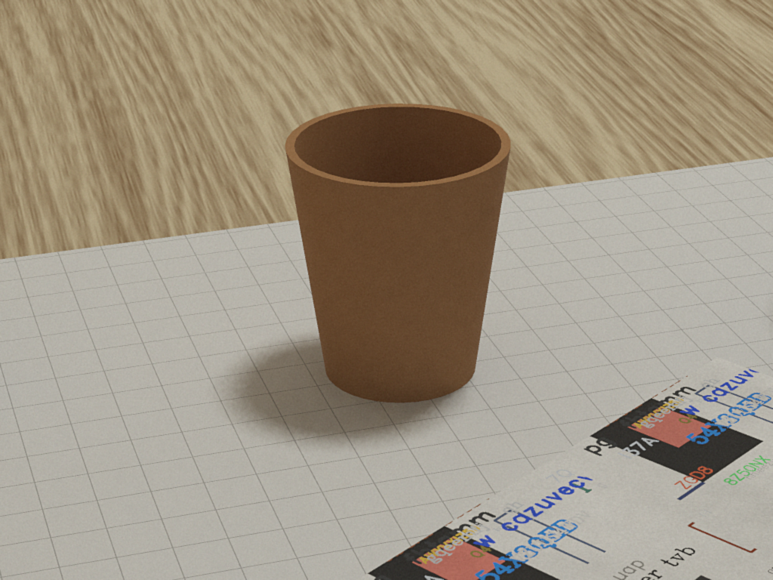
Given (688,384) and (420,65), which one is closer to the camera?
(688,384)

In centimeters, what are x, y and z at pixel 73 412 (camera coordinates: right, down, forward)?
(-10.2, 4.0, 66.8)

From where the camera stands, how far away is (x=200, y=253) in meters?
0.779

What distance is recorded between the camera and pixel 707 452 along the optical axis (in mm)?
524

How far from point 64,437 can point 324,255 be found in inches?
3.98

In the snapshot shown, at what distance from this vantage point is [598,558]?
18.93 inches

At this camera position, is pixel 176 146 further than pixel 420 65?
No

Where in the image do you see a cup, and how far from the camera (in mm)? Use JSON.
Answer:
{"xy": [398, 242], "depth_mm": 637}

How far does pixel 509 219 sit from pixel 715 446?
0.944 feet

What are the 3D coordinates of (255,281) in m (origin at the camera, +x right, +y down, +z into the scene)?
(-0.048, -0.003, 0.756)

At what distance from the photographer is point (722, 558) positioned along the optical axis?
1.575 feet

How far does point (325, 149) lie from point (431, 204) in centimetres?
6.4

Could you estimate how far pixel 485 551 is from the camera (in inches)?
19.06

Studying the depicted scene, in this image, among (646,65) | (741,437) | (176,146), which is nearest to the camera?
(741,437)

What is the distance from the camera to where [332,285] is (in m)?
0.656

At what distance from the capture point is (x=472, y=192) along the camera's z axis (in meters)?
0.637

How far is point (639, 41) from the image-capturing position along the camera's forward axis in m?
0.997

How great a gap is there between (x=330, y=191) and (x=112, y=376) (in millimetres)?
110
